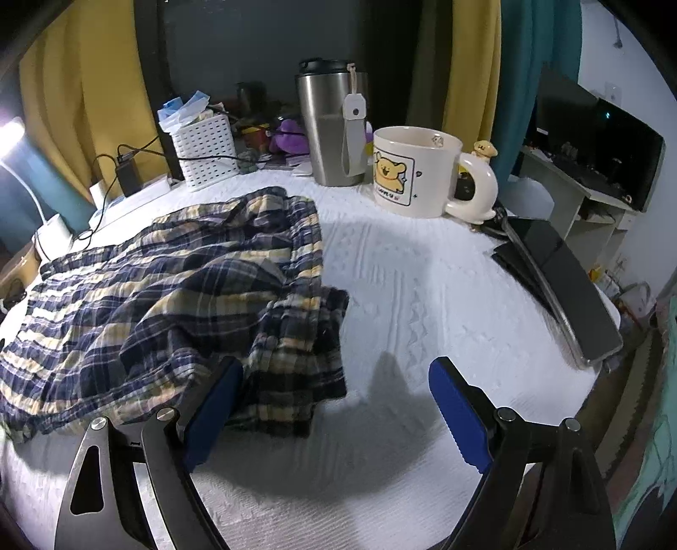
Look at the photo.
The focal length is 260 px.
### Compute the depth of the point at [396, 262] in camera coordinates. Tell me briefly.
About 0.213m.

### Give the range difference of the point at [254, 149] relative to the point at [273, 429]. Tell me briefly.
By about 0.288m.

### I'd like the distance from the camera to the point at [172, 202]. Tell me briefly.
Depth: 0.352m.

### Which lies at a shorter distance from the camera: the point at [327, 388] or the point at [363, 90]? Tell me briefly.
The point at [327, 388], by the look of it.

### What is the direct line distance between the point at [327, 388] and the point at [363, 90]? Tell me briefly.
Around 0.288m, point to point.

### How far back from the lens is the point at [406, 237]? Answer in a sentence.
It's 0.236m away.

